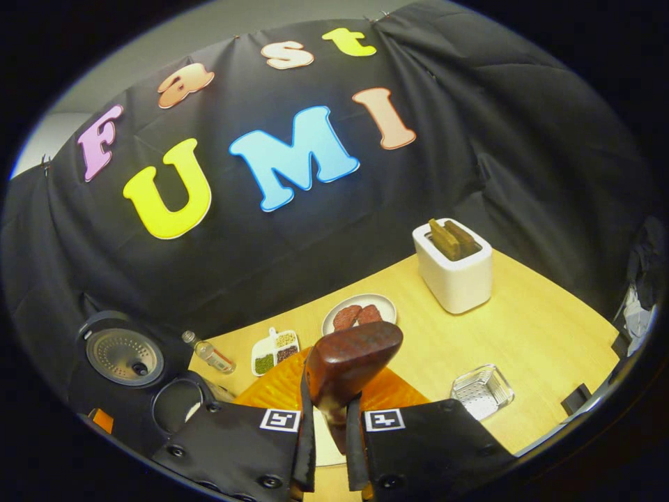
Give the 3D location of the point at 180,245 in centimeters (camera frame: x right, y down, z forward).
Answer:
(-52.8, -2.3, 63.8)

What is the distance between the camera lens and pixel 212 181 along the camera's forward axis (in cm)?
61.8

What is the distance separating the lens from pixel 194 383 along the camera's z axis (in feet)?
1.085

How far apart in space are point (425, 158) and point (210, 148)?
2.624 feet

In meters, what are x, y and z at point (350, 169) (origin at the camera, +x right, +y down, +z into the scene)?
(0.057, -0.318, 0.730)

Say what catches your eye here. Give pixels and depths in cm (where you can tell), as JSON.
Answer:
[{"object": "little bottle", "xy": [208, 353], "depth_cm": 50.1}, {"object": "white toaster", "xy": [455, 272], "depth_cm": 40.0}, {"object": "clear glass dish", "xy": [482, 392]}, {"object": "plate", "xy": [379, 304], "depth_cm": 60.3}, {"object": "cooker", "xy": [175, 404]}, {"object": "spoon", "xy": [353, 363], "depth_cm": 6.8}]

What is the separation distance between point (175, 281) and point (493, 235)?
133.0 centimetres

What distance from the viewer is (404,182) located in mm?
794

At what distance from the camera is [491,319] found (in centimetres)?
40.0

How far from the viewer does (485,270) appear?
39.5 centimetres

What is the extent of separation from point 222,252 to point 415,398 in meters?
0.752

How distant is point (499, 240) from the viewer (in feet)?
2.716

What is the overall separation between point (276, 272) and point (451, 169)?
2.778 feet

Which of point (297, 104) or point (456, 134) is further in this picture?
point (456, 134)

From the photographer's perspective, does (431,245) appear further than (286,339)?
No

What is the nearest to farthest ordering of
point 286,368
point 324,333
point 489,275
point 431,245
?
point 286,368 < point 489,275 < point 431,245 < point 324,333

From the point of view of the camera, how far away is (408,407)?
0.064 meters

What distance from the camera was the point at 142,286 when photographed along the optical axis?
578 millimetres
